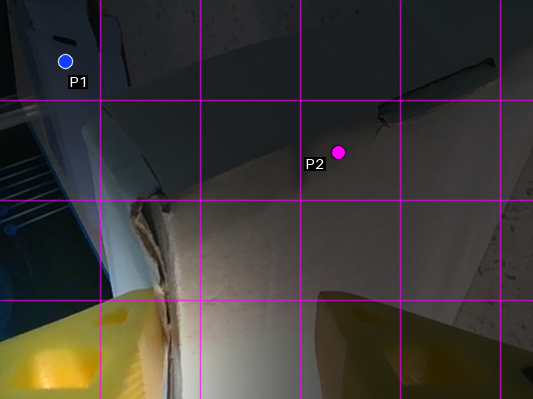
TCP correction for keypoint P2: 2 centimetres to the right, 3 centimetres up
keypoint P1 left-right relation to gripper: left
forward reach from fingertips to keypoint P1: 39 centimetres
